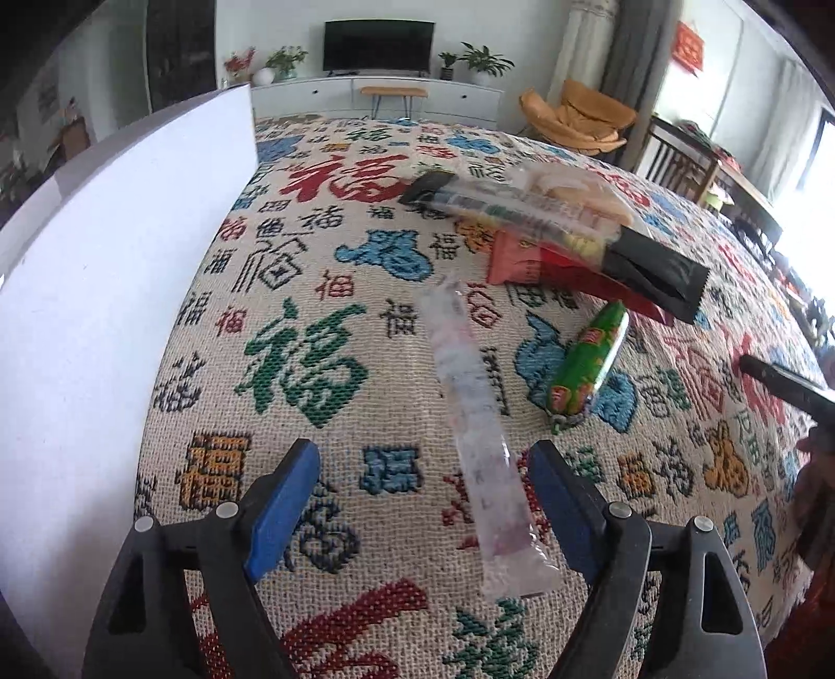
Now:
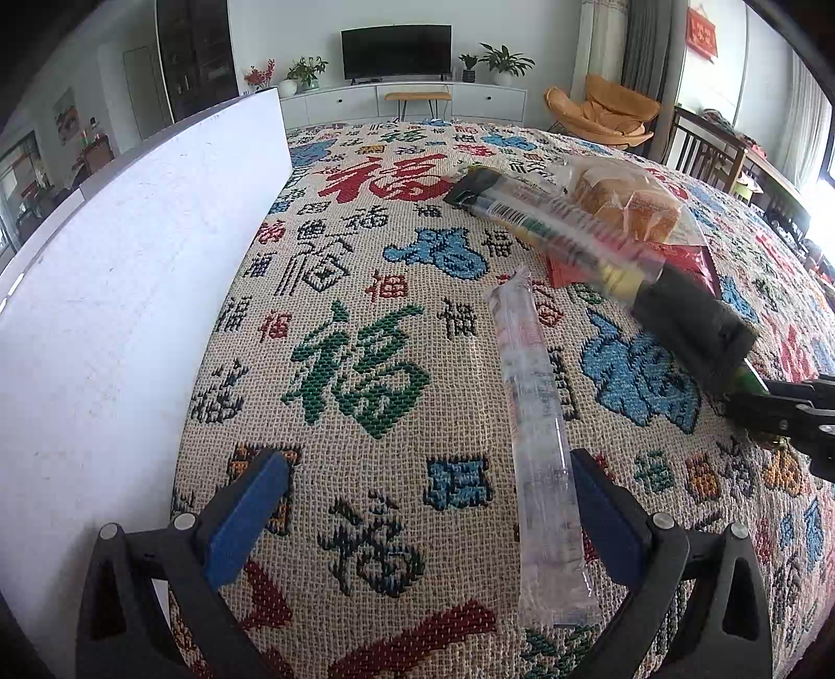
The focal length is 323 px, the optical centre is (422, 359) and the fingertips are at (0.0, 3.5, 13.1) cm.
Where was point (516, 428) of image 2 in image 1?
[457, 422]
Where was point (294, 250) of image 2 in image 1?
[253, 248]
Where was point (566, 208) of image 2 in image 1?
[518, 212]
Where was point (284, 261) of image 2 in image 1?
[243, 259]
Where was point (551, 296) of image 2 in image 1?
[491, 299]
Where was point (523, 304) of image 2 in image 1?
[460, 306]
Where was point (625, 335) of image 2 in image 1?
[563, 337]
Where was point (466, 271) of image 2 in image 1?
[411, 272]
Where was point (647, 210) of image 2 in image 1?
[597, 217]
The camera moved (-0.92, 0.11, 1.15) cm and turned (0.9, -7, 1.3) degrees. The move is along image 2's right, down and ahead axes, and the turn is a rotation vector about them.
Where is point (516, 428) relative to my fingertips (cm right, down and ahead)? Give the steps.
Match in image 1: (457, 422)
Lens distortion: too large to triangulate
Depth by eye ≈ 11.6 cm
Right of the camera ≈ 3.5 cm
Down from the camera ≈ 2.6 cm
Offset = (right, down, depth) - fingertips = (3.5, 2.6, 11.6) - (0.0, 3.5, 13.1) = (3.5, -0.9, -1.5) cm
Between the fingers? maybe
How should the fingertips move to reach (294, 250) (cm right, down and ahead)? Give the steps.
Match in image 1: (253, 248)
Lens distortion: too large to triangulate
Depth by eye ≈ 18.8 cm
Right of the camera ≈ -8.2 cm
Down from the camera ≈ -7.0 cm
Offset = (right, down, depth) - fingertips = (-8.2, -7.0, 18.8) - (0.0, 3.5, 13.1) = (-8.2, -10.5, 5.7) cm
Between the fingers? no
